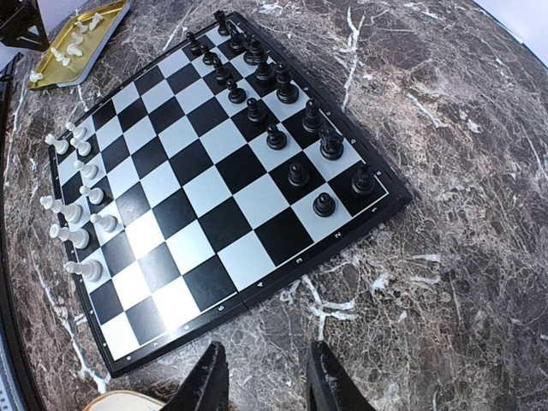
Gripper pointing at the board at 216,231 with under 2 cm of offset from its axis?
no

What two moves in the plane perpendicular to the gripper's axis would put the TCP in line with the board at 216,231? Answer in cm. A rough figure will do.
left by 4 cm, then down by 2 cm

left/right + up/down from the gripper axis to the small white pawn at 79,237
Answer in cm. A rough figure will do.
left by 17 cm, then down by 4 cm

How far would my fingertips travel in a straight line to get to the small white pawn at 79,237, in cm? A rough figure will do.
about 22 cm

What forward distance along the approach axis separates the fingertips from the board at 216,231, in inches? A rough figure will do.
about 5 in

